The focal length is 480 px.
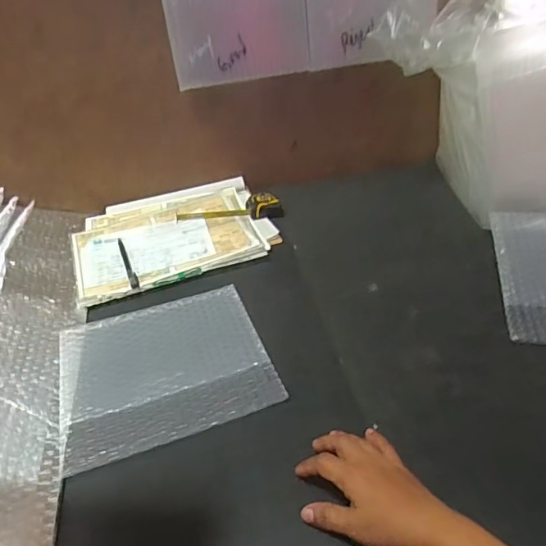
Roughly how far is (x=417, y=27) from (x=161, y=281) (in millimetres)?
608

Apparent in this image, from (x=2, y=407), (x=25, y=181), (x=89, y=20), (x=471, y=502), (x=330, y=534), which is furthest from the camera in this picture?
(x=25, y=181)

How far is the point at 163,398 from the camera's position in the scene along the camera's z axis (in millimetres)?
562

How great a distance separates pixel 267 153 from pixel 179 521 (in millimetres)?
741

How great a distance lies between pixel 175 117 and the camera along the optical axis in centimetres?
92.1

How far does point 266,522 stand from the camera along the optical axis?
0.445 metres

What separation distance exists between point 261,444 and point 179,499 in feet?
0.319

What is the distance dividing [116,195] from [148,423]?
56.1 centimetres

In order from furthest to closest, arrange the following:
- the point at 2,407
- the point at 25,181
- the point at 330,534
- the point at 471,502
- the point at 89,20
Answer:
the point at 25,181, the point at 89,20, the point at 2,407, the point at 471,502, the point at 330,534

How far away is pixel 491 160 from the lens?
0.729 meters

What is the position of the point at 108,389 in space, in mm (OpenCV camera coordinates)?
(-200, 141, 583)

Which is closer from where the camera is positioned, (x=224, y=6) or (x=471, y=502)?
(x=471, y=502)

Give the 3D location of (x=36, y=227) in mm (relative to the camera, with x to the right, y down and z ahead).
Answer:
(-436, -84, 883)

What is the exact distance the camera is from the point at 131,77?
2.859ft

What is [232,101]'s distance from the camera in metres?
0.926

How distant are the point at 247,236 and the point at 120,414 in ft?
1.259

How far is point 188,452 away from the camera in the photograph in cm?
50.1

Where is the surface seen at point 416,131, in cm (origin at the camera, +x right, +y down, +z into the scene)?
(30.4, -30.1, 101.9)

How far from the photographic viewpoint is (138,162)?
947 millimetres

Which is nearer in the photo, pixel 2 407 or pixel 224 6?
pixel 2 407

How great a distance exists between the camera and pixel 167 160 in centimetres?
95.8

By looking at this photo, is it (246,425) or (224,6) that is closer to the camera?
(246,425)

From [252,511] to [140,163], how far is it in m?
0.708
